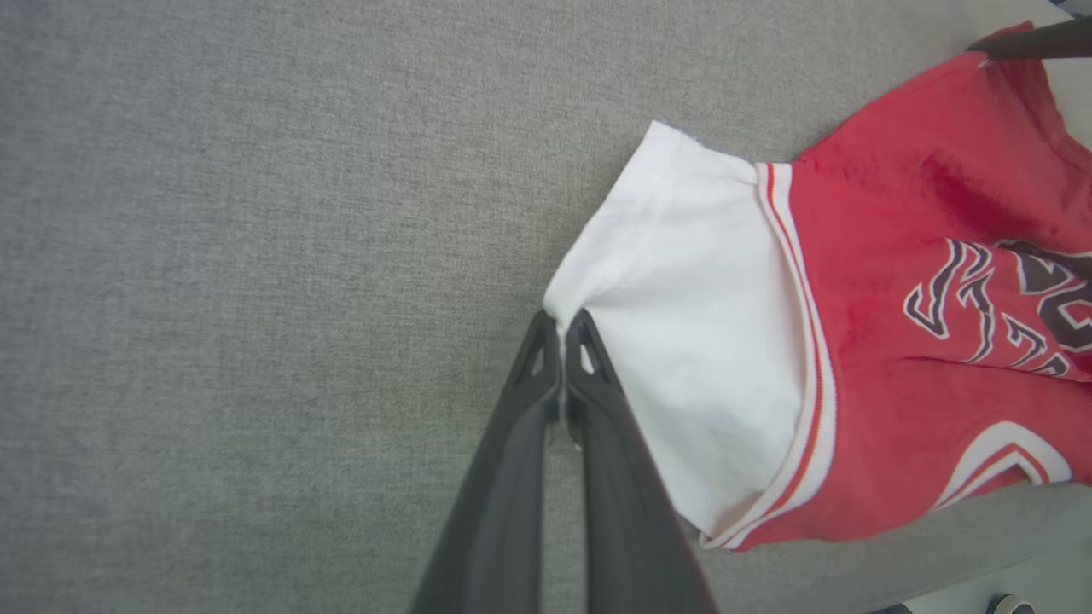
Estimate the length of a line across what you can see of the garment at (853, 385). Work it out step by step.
Real span: about 16.0 cm
Opposite edges: (801, 155), (886, 529)
Span in the image = sqrt((886 - 801)^2 + (529 - 155)^2) = 384 px
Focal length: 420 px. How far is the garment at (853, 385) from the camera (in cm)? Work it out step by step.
Distance from the camera = focal length * real span / span in the image = 420 * 16.0 / 384 = 17.5 cm
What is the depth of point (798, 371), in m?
0.15
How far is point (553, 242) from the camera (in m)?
0.15
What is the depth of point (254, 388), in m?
0.12
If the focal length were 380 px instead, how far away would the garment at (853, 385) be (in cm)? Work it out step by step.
Distance from the camera = focal length * real span / span in the image = 380 * 16.0 / 384 = 15.8 cm
